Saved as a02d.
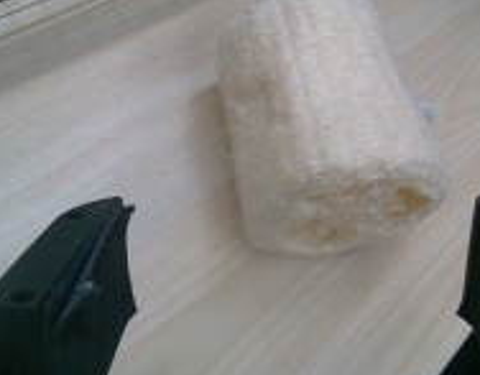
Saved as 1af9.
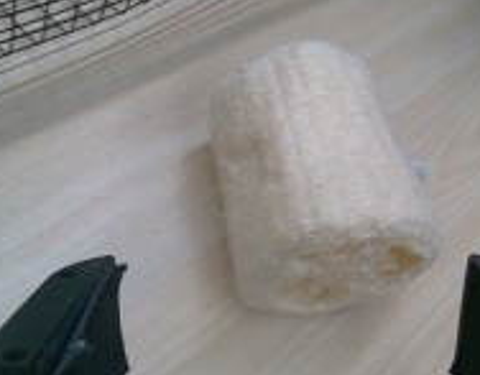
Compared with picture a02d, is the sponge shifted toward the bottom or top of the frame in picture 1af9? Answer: bottom
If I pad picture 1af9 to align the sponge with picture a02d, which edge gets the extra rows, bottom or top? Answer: bottom
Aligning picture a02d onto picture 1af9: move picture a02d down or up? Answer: down
